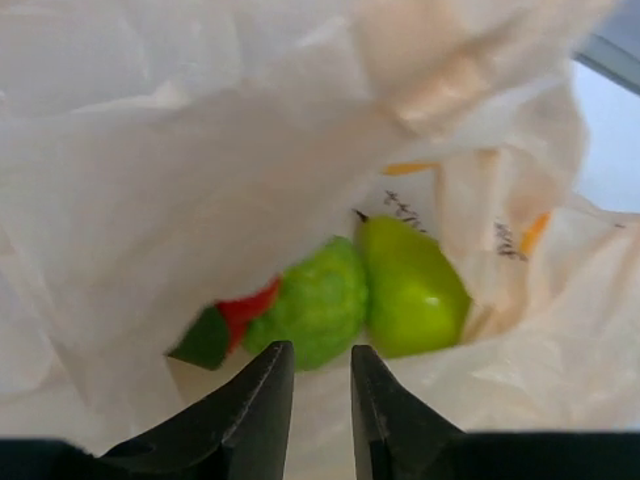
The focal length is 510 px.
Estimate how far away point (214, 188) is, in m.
0.253
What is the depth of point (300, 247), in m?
0.253
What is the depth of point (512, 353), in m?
0.227
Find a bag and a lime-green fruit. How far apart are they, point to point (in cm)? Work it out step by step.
Bag: at (152, 137), depth ~ 25.3 cm
Lime-green fruit: at (318, 312), depth ~ 24.3 cm
Difference across the image ~ 12.0 cm
Depth difference = 25.3 - 24.3 = 1.0 cm
Distance = sqrt(difference across the image**2 + depth difference**2) = sqrt(12.0**2 + 1.0**2) = 12.0 cm
